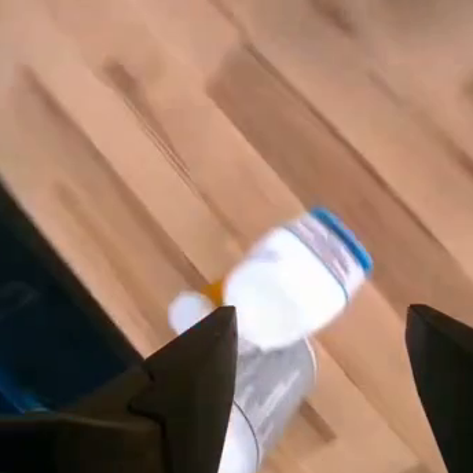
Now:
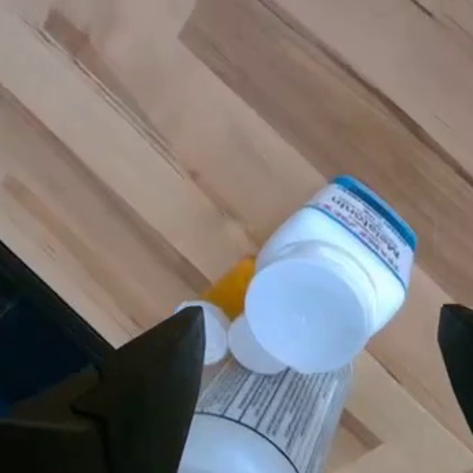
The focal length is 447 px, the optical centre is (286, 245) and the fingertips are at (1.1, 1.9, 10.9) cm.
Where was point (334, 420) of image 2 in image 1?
[293, 404]
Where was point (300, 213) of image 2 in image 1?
[276, 233]
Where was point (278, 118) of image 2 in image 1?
[275, 159]
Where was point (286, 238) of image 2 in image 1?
[264, 250]
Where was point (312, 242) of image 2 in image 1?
[281, 256]
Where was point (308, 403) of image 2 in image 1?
[271, 381]
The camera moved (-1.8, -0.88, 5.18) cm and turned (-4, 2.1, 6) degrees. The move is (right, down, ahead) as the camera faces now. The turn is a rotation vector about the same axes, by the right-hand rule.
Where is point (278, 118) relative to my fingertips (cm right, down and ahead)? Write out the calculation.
Match in image 1: (275, 159)
Lens distortion: small
With the camera's turn undone = (275, 159) rotated by (4, -2.1, -6) degrees = (248, 129)
Parallax in x = 248 - 278 = -30 px
Pixels from centre = 248 - 286 = -38 px
Depth = (focal length * move right - pixels from centre * move ahead) / parallax = (447 * (-1.8) - (-38) * 5.18) / (-30) = (-804.6 - (-196.84)) / (-30) = -607.76 / (-30) = 20.3 cm
Right of the camera = (x - centre x) * depth / focal length = (278 - 286) * 20.3 / 447 = -0.4 cm
Down from the camera = (y - centre y) * depth / focal length = (118 - 245) * 20.3 / 447 = -5.8 cm
From the fingertips = (right, down, depth) - fingertips = (-0.4, -5.8, 20.3) - (1.1, 1.9, 10.9) = (-1.5, -7.7, 9.4) cm
Between the fingers? no
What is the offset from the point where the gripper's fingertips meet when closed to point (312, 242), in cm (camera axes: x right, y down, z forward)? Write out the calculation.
Match in image 1: (281, 256)
Lens distortion: small
With the camera's turn undone = (281, 256) rotated by (4, -2.1, -6) degrees = (264, 226)
Parallax in x = 264 - 312 = -48 px
Pixels from centre = 264 - 286 = -22 px
Depth = (focal length * move right - pixels from centre * move ahead) / parallax = (447 * (-1.8) - (-22) * 5.18) / (-48) = (-804.6 - (-113.96)) / (-48) = -690.64 / (-48) = 14.4 cm
Right of the camera = (x - centre x) * depth / focal length = (312 - 286) * 14.4 / 447 = 0.8 cm
Down from the camera = (y - centre y) * depth / focal length = (242 - 245) * 14.4 / 447 = -0.1 cm
From the fingertips = (right, down, depth) - fingertips = (0.8, -0.1, 14.4) - (1.1, 1.9, 10.9) = (-0.3, -2.0, 3.5) cm
Between the fingers? no
